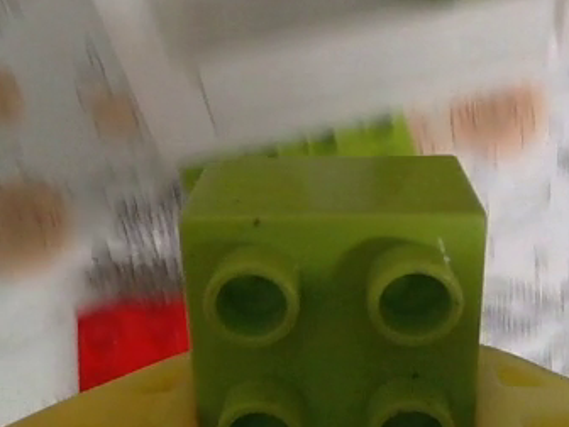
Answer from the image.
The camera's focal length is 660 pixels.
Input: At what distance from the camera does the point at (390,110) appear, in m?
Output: about 0.170 m
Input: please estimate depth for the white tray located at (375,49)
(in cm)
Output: about 15.8 cm
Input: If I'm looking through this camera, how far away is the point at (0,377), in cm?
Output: about 20.2 cm
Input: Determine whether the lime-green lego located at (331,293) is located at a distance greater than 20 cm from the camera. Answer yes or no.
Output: no
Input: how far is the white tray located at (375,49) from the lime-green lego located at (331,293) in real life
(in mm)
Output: about 99 mm
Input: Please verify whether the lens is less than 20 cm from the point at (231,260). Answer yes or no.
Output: yes
